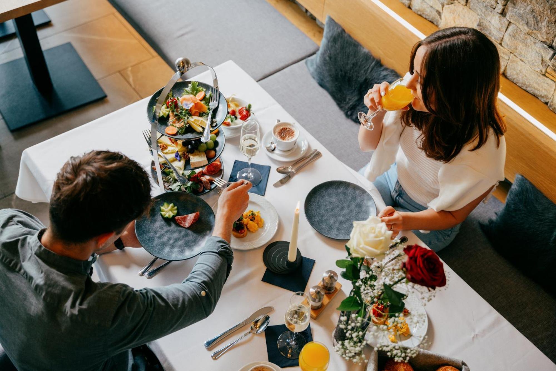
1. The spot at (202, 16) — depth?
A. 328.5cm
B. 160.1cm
A. 328.5cm
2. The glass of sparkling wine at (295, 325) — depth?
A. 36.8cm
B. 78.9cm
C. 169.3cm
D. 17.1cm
C. 169.3cm
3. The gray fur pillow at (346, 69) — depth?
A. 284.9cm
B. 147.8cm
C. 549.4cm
A. 284.9cm
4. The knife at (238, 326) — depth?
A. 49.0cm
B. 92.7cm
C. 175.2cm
C. 175.2cm
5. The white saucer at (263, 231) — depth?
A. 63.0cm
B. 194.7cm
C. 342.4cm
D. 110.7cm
B. 194.7cm
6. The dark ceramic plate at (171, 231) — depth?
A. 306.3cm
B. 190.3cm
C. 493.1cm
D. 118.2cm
B. 190.3cm
